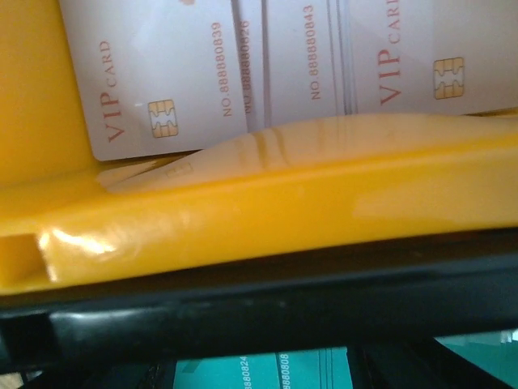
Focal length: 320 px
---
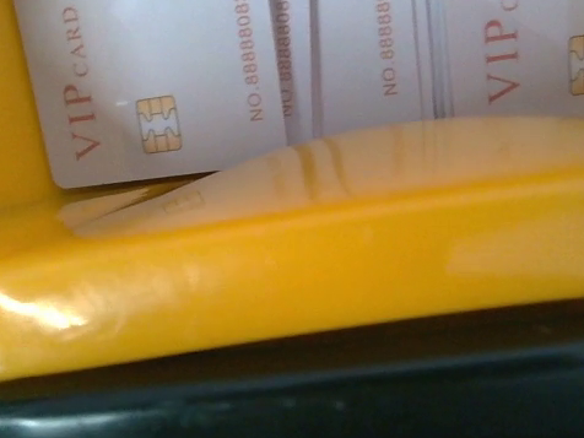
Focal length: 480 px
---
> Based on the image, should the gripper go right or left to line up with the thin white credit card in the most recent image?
Left.
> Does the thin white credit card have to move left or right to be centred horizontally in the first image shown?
Right.
